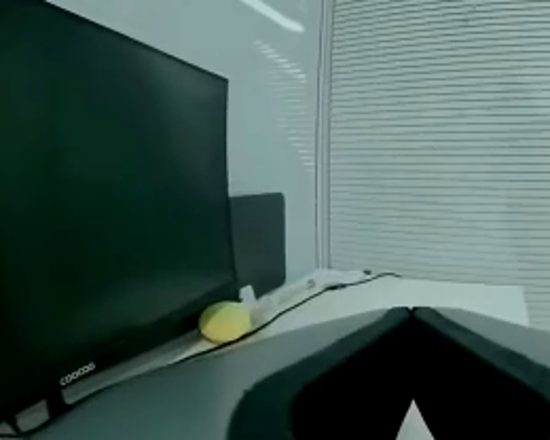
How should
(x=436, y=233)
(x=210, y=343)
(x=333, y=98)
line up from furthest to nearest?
(x=333, y=98)
(x=436, y=233)
(x=210, y=343)

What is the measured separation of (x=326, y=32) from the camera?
0.931 metres

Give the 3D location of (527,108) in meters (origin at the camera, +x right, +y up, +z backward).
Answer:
(0.627, 0.273, -0.600)

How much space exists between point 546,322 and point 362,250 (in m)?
0.583

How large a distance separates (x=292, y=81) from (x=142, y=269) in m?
0.675

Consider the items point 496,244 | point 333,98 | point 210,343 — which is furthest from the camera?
point 333,98

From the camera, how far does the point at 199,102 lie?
0.510 metres

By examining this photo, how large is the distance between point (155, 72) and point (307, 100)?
605mm

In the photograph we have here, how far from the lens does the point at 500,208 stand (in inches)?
27.34

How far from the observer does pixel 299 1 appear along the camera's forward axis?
84.3 centimetres

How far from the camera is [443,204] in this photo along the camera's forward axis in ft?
2.603

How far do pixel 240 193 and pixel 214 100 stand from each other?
287 millimetres

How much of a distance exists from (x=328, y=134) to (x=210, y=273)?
2.044 feet

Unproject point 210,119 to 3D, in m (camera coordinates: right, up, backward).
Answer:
(-0.111, 0.159, -0.534)

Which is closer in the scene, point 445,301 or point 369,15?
point 445,301

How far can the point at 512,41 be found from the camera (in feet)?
1.921

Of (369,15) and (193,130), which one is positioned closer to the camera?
(193,130)

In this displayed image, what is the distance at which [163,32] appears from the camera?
0.571 metres

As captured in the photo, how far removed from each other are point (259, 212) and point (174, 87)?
363 millimetres

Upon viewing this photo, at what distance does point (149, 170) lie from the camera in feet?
1.429

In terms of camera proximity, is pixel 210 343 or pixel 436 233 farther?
pixel 436 233

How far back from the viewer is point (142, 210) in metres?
0.429

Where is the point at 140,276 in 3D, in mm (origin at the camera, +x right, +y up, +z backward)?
(-167, -71, -426)
